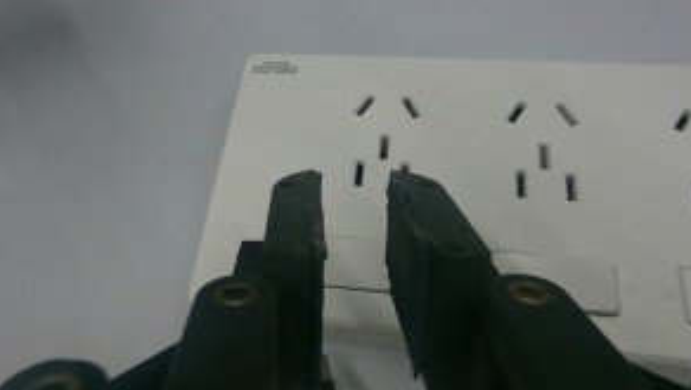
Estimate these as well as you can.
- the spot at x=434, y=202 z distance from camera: 3 inches
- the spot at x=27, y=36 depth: 9 inches
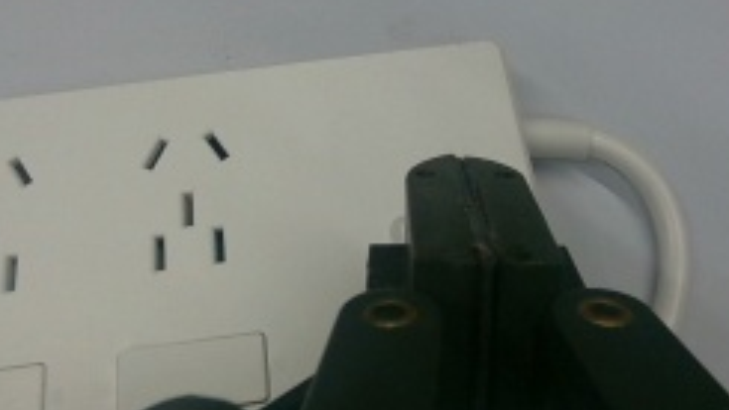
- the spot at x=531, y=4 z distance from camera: 7 inches
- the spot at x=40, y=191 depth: 6 inches
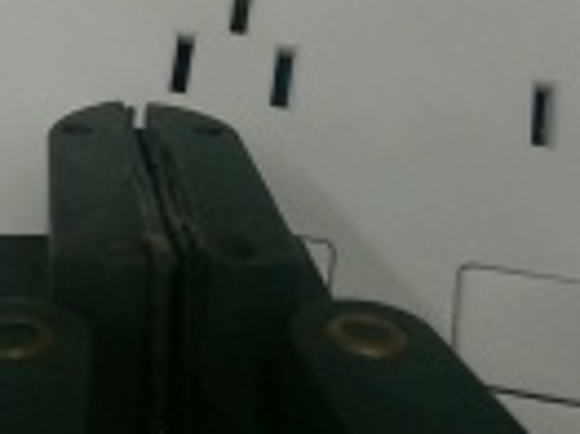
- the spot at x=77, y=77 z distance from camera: 5 inches
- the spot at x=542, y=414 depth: 5 inches
